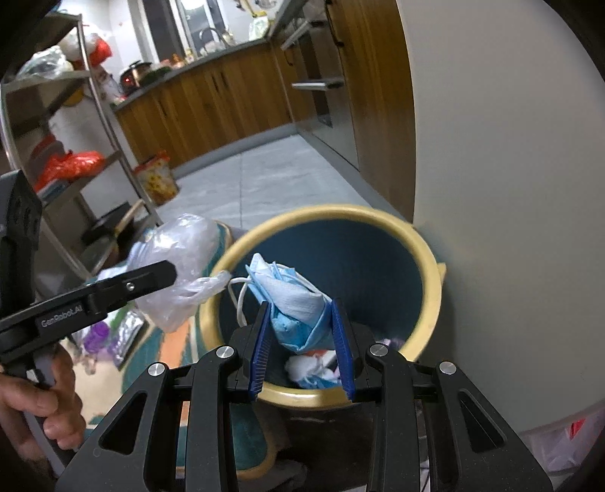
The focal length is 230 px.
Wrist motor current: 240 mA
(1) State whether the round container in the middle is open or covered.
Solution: Open
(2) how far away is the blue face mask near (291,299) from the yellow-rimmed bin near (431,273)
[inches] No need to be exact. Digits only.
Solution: 6
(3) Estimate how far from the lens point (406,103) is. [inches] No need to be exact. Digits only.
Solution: 13
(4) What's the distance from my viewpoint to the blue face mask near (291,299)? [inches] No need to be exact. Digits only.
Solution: 5
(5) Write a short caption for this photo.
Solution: Grippers at work in a kitchen
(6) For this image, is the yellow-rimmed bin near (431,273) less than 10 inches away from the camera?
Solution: Yes.
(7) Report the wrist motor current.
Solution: The wrist motor current is 240 mA.
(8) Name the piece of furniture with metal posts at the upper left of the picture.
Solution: A shelving rack
